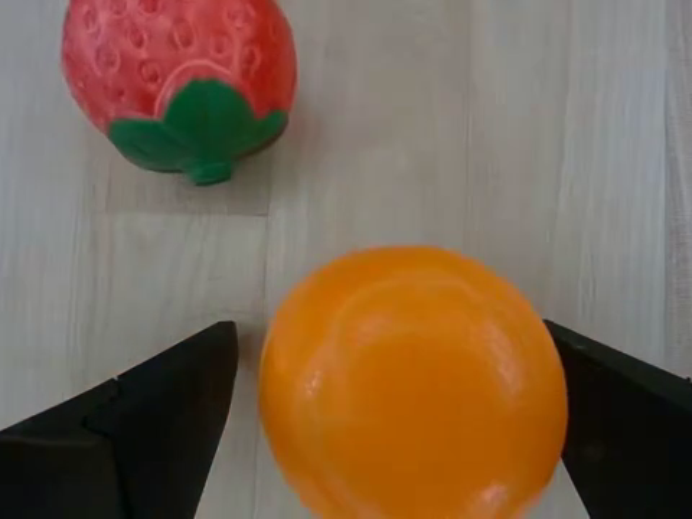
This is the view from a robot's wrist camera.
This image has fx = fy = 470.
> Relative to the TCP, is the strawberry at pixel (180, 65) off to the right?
no
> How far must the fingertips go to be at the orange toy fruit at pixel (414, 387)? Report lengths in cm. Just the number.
4.3
